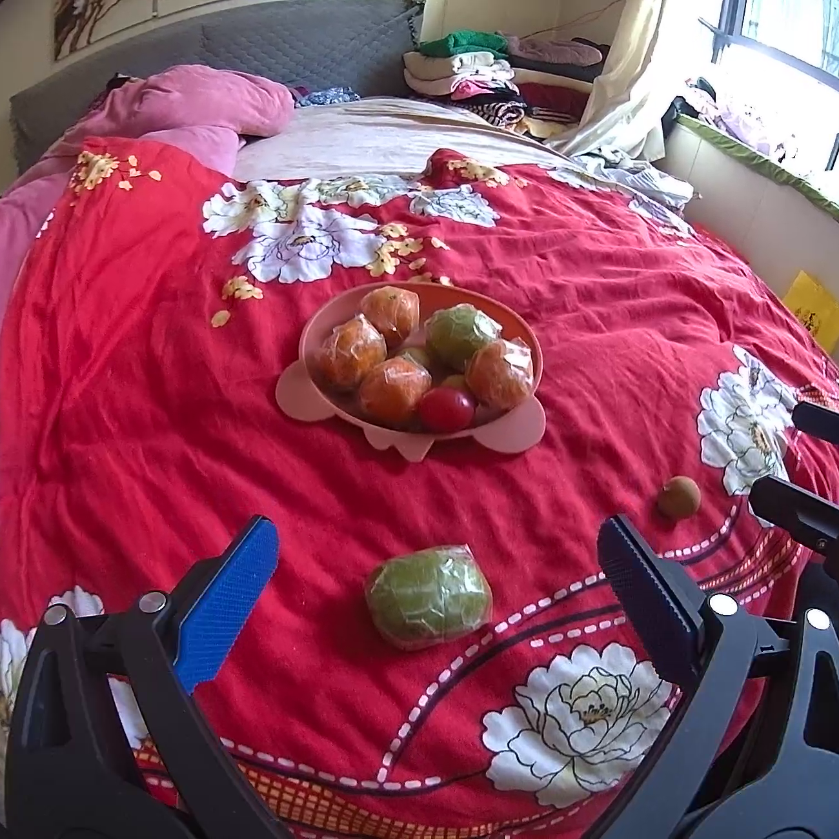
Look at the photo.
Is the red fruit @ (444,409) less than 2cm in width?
no
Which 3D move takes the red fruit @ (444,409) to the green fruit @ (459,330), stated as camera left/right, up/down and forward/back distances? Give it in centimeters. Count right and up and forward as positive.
1.0, 4.8, 2.7
